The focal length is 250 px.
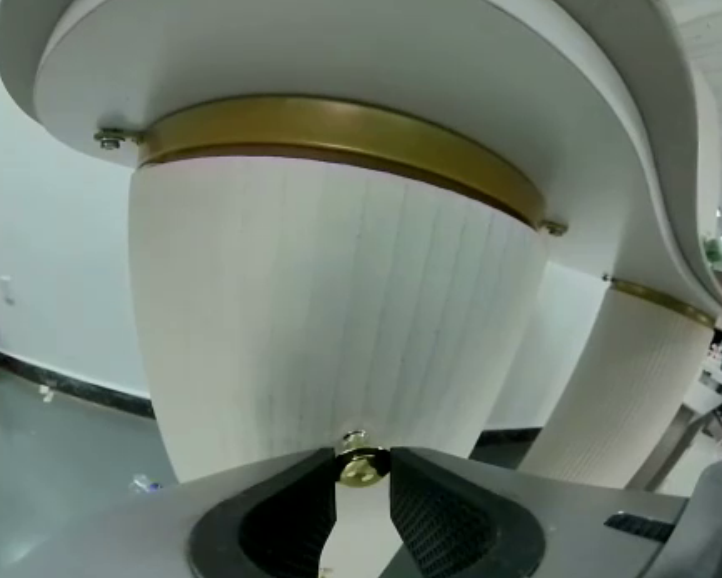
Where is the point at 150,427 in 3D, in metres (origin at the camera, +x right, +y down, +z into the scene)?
(-0.692, 0.429, 0.596)

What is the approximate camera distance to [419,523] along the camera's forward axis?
69 millimetres

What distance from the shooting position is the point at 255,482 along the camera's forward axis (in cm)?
6.4

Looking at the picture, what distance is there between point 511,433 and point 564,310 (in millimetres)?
501

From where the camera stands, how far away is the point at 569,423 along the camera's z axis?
0.500 metres

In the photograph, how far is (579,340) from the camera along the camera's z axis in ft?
2.301

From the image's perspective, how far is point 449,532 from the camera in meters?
0.054

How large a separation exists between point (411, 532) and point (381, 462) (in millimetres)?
32

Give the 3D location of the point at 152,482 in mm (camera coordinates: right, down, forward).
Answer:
(-528, 464, 403)

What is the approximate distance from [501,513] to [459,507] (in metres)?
0.014

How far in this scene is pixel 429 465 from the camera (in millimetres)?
76

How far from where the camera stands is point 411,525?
0.073 meters

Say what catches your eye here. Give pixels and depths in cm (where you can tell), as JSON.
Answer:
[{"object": "small brass knob", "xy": [355, 475], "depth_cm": 8.9}, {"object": "counter", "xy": [315, 2]}]

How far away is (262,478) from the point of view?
0.219 ft
